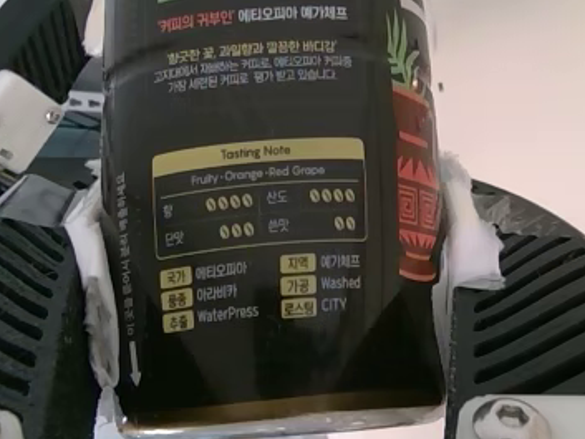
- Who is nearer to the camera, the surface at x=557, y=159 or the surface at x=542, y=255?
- The surface at x=542, y=255.
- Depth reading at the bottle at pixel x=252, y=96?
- Approximately 10 cm.
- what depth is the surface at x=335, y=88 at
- Approximately 10 cm.
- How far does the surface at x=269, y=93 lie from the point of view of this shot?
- Approximately 10 cm.
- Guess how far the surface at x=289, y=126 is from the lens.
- Approximately 10 cm.
